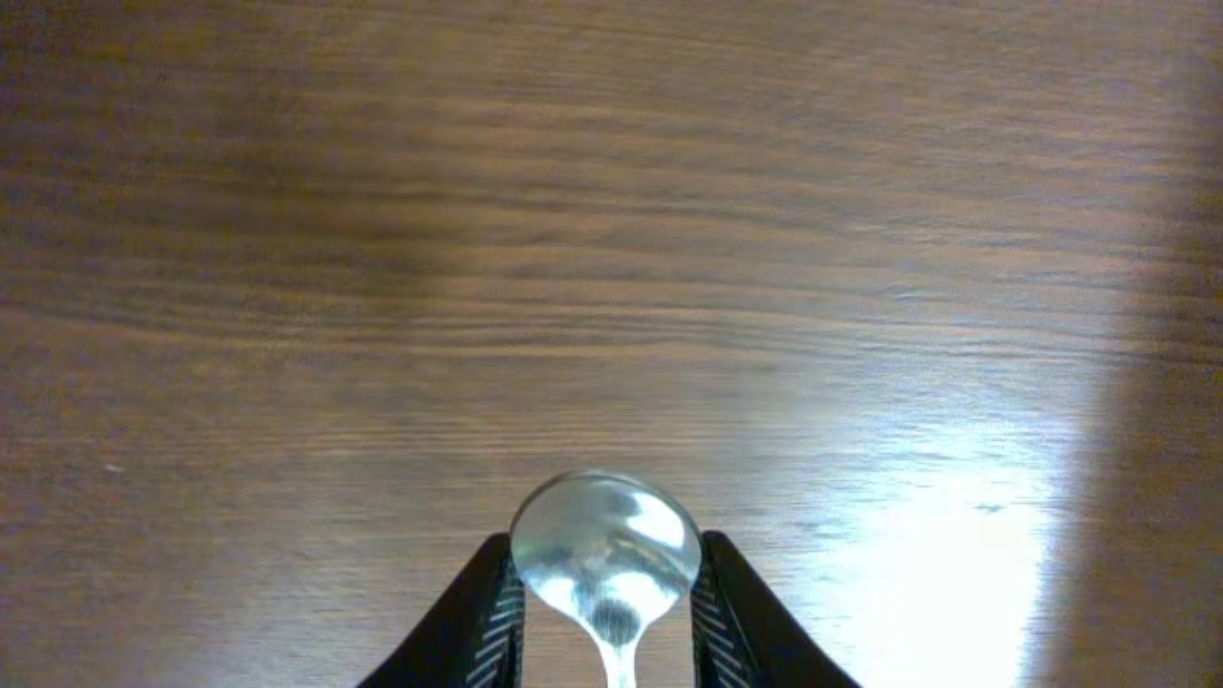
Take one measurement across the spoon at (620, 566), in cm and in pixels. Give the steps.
Actual size ≈ 2.5 cm
Edges: (550, 481), (660, 614)
Apparent size = √((660 − 550)² + (614 − 481)²) = 173 px
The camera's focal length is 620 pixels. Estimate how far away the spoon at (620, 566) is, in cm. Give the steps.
Depth = focal length × actual size / apparent size = 620 × 2.5 / 173 = 9.0 cm
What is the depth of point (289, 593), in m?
0.14
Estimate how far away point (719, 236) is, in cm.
13.4
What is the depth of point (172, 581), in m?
0.14
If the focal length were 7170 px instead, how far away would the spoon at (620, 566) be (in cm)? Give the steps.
Depth = focal length × actual size / apparent size = 7170 × 2.5 / 173 = 103.6 cm
